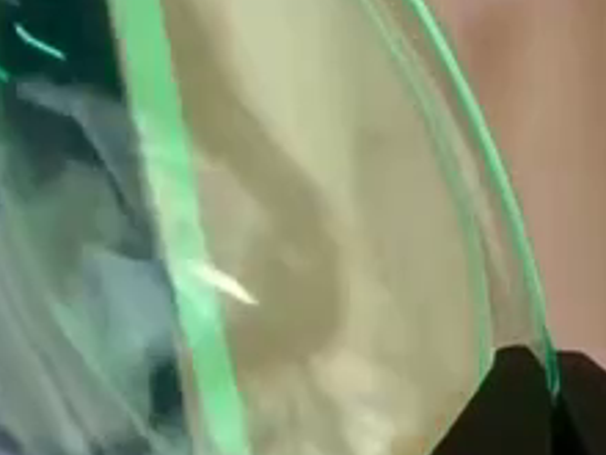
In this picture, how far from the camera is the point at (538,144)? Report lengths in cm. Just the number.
24.6
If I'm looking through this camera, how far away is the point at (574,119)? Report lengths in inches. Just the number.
9.3
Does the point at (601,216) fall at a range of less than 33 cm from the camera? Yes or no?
Yes
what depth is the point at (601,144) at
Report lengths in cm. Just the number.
23.3
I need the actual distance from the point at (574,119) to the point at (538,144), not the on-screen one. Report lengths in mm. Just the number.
13
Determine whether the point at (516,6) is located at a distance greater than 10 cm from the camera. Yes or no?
Yes
